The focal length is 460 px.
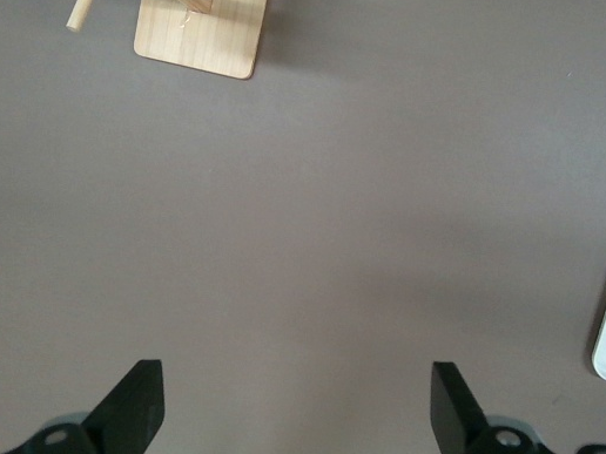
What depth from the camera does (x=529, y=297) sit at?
626 mm

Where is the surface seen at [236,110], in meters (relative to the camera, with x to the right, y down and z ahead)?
(-0.089, -0.158, 0.619)

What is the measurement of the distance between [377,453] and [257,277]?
32.4 cm

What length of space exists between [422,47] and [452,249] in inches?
10.83

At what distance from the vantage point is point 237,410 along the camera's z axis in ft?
2.28

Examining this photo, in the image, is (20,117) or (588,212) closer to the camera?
(588,212)

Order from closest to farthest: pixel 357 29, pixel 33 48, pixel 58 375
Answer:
pixel 357 29 → pixel 33 48 → pixel 58 375

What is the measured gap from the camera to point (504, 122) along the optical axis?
0.59 meters

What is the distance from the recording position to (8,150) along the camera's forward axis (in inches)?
25.91

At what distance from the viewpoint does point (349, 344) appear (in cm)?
66.2

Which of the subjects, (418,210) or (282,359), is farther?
(282,359)

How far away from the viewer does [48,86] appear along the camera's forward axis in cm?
63.7

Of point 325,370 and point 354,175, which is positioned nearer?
point 354,175

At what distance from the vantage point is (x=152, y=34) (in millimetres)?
608

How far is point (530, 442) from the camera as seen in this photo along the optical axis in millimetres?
102

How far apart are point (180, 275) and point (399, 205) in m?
0.33

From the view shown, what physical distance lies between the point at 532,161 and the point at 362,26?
0.29 m

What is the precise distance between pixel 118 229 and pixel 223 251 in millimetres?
156

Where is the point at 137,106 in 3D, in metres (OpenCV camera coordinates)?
(-0.226, -0.166, 0.630)

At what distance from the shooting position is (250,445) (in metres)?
0.70

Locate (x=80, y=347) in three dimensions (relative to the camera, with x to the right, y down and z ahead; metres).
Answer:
(-0.333, 0.181, 0.701)

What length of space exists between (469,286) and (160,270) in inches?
17.38

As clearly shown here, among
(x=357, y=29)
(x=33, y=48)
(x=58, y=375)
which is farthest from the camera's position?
(x=58, y=375)
